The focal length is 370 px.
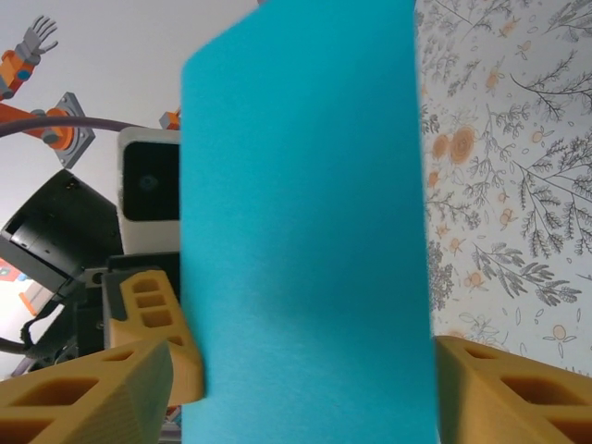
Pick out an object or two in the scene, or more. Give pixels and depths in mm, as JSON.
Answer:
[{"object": "sheet", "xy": [305, 240], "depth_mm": 97}]

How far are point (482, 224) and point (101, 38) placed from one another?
59.5 cm

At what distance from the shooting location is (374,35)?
0.087 metres

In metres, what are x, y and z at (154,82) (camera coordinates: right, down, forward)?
(-0.231, -0.224, 0.587)

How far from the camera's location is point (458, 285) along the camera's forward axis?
13.90 inches

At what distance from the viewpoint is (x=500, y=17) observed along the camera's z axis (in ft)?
1.159

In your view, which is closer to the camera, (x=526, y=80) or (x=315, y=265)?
(x=315, y=265)

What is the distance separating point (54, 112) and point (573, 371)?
2.337ft

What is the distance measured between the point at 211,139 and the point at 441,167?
0.350 m

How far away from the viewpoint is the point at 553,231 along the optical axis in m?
0.261

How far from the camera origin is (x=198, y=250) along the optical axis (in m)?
0.130

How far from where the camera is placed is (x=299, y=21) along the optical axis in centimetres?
9.9

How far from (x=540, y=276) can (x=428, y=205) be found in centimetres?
17.3

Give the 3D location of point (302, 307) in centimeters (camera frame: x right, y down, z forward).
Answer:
(0.1, 2.3, 9.7)

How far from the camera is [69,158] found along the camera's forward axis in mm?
588

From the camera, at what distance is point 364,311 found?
8.7cm

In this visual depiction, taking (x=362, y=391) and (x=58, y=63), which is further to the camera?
(x=58, y=63)

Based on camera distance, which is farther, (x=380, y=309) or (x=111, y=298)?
(x=111, y=298)
